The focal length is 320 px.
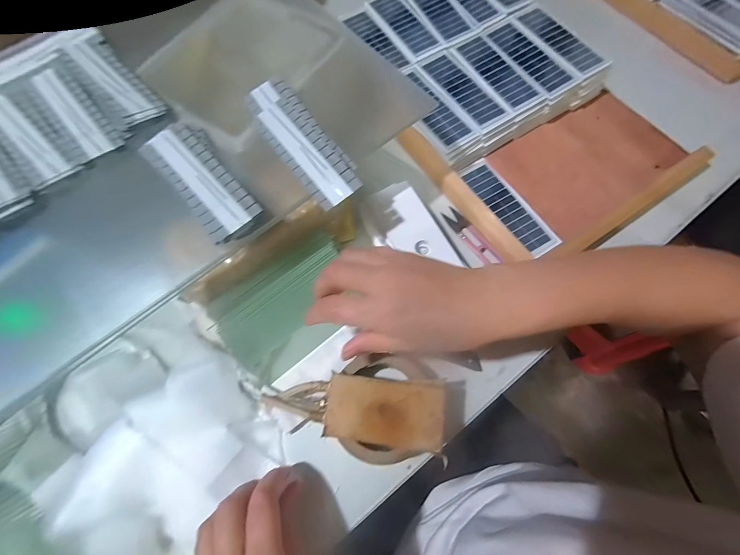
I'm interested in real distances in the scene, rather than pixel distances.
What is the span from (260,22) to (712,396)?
0.559 metres

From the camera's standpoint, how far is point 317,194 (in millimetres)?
271

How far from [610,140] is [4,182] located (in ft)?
2.152

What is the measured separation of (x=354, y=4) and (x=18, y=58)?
0.775m

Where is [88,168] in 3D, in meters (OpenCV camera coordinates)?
(-0.243, -0.094, 0.278)

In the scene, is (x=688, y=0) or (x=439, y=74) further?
(x=688, y=0)

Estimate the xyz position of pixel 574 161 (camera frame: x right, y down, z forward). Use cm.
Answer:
(27.1, -15.4, 42.8)

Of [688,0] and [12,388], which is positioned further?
[688,0]

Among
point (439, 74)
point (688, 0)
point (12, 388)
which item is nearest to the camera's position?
point (12, 388)

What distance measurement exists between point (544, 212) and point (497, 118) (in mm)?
131

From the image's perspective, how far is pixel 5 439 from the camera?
28.0 cm

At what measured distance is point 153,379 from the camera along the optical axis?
29.9 cm

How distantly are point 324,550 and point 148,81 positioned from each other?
0.455 metres

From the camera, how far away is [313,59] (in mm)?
344

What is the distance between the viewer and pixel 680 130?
1.798ft

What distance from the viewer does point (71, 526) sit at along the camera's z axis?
253mm

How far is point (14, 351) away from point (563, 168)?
632 mm

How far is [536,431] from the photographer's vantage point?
3.240 ft

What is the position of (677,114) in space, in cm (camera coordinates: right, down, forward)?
(51.5, -27.3, 54.1)

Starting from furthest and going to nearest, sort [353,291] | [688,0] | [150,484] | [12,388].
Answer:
[688,0] > [12,388] > [150,484] > [353,291]

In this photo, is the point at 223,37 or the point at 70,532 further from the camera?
the point at 223,37

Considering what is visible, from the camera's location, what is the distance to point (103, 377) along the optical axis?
0.304 metres

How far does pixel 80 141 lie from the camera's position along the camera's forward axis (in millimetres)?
281
